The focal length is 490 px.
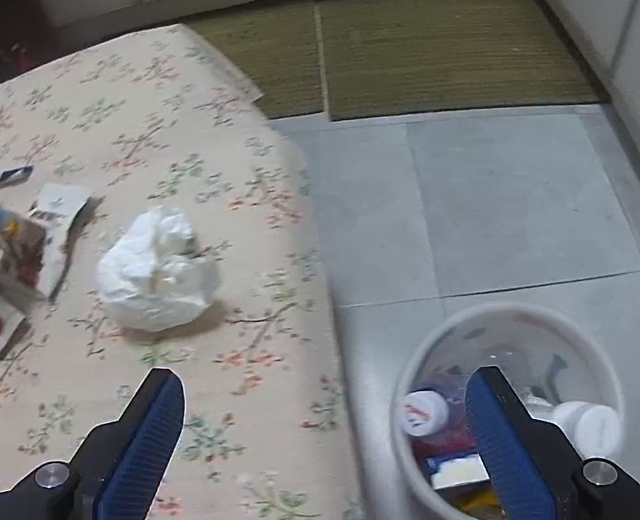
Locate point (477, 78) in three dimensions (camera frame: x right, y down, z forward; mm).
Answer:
(263, -301, 756)

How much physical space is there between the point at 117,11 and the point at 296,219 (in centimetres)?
81.6

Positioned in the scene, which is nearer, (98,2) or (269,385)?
(269,385)

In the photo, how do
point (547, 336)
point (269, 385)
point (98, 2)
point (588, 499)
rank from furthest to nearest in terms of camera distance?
point (98, 2)
point (547, 336)
point (269, 385)
point (588, 499)

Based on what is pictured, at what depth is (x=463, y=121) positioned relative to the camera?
2.343 feet

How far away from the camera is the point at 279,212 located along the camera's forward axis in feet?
1.145

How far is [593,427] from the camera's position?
0.279m

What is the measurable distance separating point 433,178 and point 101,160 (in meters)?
0.440

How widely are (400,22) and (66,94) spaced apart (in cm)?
64.2

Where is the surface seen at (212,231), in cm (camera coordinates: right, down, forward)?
(-7.6, -2.0, 34.4)

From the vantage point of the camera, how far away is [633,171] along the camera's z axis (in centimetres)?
63.5

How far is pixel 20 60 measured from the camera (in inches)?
28.93

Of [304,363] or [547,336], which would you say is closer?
[304,363]

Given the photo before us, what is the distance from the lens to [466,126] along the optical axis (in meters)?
0.708

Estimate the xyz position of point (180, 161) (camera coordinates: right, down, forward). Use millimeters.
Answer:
(-113, -79, 385)

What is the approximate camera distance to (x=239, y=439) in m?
0.269

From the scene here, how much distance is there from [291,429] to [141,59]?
408 millimetres

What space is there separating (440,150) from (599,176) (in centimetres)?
24.5

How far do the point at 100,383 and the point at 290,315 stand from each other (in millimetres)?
135

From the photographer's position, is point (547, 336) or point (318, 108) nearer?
point (547, 336)

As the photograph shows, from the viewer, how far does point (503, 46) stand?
2.608 ft

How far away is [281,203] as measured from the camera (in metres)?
0.354

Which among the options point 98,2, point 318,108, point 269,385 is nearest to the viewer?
point 269,385
